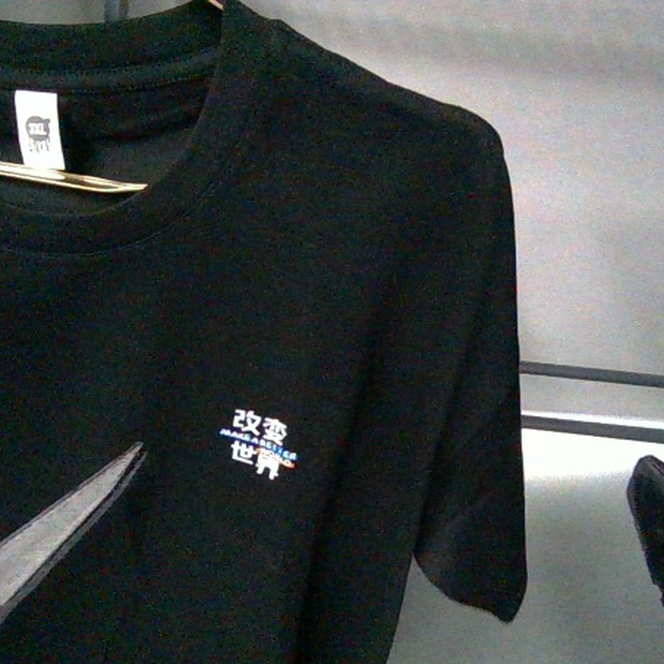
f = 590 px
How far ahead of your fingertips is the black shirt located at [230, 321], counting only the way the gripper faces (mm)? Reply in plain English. Along the tool axis, the black shirt located at [230, 321] sits beyond the tool tip by 177 millimetres.
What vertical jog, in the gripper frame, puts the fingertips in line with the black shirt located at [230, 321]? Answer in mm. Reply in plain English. The TCP, moving up or down in the tool frame to center on the black shirt located at [230, 321], needs to go 60 millimetres down.
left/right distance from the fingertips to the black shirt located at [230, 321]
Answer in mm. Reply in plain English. The lateral shift required before the jaws line up with the black shirt located at [230, 321] is 60 millimetres left.
